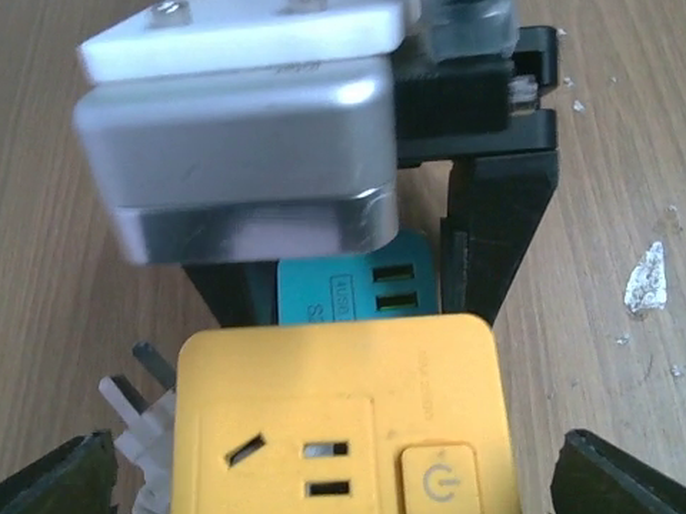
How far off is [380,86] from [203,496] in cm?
7.2

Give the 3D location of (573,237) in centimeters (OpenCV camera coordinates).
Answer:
(8.4, -0.7, 20.7)

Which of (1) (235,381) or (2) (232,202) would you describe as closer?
(2) (232,202)

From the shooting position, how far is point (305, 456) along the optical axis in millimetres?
94

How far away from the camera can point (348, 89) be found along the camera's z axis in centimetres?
6.5

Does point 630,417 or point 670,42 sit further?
point 670,42

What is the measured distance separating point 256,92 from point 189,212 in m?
0.020

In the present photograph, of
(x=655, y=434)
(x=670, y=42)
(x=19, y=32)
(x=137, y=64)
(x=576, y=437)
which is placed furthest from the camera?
(x=19, y=32)

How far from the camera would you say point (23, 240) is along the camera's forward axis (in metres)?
0.227

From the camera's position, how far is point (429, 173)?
0.737 ft

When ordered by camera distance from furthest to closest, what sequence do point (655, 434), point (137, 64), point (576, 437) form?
point (655, 434), point (576, 437), point (137, 64)

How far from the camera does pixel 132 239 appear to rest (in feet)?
0.268

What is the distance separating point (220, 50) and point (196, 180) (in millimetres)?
17

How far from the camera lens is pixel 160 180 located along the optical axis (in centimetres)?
7.4

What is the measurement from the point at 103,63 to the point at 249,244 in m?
0.030

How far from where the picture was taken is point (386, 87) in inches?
2.68

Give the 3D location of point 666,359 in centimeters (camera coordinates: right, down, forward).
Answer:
(10.6, 3.4, 18.6)

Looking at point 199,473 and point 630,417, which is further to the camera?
point 630,417

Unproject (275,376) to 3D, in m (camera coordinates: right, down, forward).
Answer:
(-0.012, 0.022, 0.101)

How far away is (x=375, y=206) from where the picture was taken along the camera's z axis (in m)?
0.075

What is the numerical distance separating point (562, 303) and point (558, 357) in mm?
20

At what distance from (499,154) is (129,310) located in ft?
0.490

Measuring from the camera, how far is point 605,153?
8.70 inches
